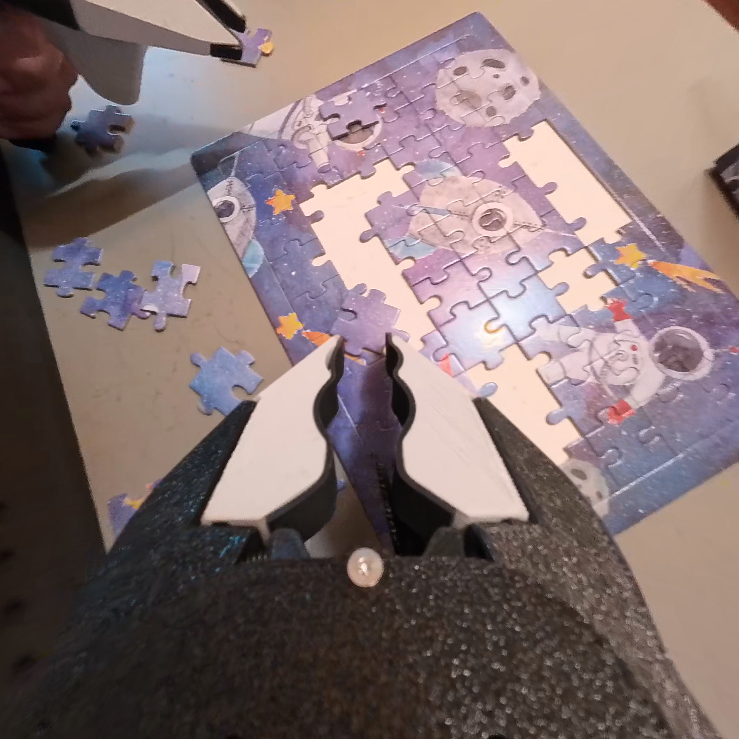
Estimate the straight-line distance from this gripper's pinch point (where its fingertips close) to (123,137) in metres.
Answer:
0.221

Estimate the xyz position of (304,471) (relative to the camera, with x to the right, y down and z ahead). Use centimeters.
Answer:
(-1.5, 2.4, 7.3)

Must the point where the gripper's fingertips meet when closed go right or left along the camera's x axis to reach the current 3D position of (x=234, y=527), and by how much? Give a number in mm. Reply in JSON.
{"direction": "left", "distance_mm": 26}

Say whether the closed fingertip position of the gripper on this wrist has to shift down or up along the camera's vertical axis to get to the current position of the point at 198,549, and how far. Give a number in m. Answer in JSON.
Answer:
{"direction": "down", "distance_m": 0.049}

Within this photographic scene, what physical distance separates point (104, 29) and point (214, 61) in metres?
0.113

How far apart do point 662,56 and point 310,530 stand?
325 millimetres

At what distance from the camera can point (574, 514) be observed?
0.063m

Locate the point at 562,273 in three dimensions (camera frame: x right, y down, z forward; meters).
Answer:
(0.104, -0.052, 0.168)

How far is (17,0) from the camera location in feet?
0.380

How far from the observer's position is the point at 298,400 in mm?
94

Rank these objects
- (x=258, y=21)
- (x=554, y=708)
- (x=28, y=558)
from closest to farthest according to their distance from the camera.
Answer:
(x=554, y=708)
(x=28, y=558)
(x=258, y=21)

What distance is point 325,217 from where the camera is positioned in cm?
18.5

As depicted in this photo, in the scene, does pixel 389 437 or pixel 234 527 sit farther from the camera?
pixel 389 437

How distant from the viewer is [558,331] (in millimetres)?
161

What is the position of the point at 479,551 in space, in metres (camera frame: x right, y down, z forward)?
(0.021, 0.036, 0.060)

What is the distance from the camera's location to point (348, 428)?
6.22 inches

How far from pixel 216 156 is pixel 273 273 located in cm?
9.4

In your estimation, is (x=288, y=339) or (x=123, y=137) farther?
(x=123, y=137)

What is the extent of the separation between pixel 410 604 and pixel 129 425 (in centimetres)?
17.9

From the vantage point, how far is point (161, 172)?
199 mm

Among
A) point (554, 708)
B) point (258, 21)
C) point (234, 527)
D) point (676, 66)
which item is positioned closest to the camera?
point (554, 708)

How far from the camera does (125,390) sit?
0.558 feet

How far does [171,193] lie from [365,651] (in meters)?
0.247

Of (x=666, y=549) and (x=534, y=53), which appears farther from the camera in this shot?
(x=534, y=53)

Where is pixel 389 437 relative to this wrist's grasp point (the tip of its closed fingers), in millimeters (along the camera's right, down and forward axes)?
(11, 49, 4)

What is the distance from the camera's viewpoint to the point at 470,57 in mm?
201

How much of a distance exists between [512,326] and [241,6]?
29.9 cm
